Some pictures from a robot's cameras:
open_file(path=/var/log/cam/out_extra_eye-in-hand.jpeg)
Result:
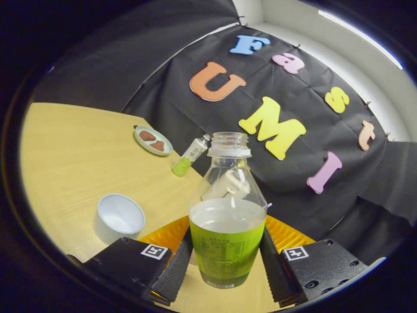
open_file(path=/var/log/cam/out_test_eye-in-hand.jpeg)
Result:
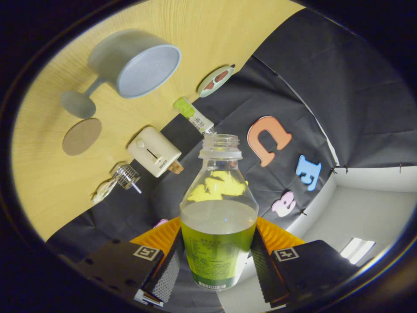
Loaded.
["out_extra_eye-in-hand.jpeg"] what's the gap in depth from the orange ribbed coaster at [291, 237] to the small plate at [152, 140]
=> The small plate at [152, 140] is 22.2 inches farther back.
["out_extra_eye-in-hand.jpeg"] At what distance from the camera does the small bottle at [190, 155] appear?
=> Approximately 20.5 inches.
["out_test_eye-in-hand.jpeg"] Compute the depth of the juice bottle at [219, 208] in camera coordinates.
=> Maybe 3.6 inches.
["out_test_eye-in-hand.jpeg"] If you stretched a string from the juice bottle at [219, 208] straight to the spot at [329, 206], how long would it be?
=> That's roughly 73.3 inches.
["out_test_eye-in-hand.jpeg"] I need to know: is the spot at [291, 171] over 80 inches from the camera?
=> nope
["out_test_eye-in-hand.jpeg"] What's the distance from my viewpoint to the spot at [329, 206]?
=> The camera is 43.1 inches from the spot at [329, 206].
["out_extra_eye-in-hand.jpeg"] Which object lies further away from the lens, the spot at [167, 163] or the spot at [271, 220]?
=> The spot at [167, 163] is more distant.
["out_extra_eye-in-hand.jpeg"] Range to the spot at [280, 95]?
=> Approximately 27.1 inches.
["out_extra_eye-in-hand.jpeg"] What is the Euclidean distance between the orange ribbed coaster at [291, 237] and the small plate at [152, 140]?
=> They're about 26.4 inches apart.
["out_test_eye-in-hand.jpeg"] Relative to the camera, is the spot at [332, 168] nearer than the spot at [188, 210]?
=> nope
